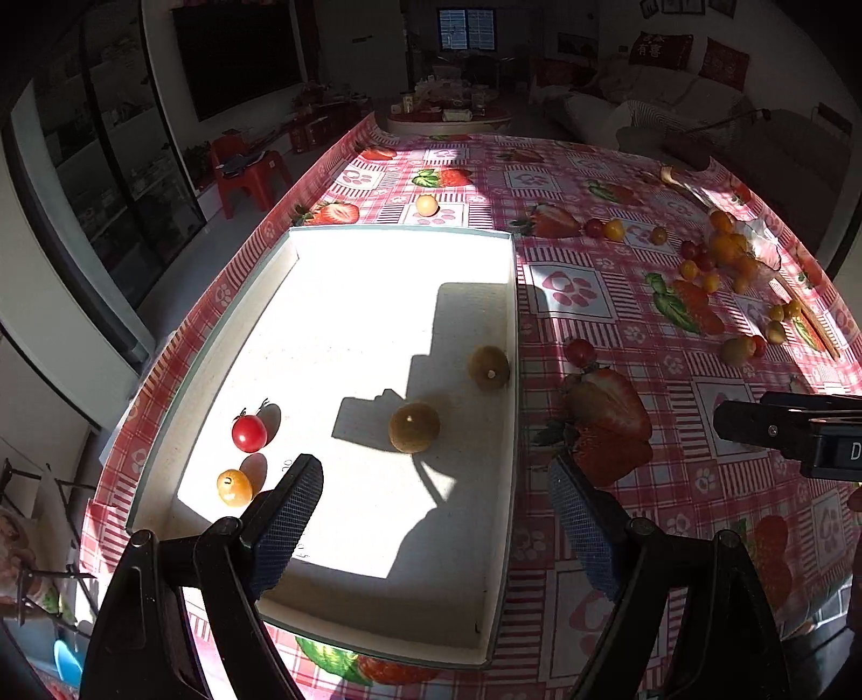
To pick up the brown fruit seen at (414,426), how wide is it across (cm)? 2.7 centimeters
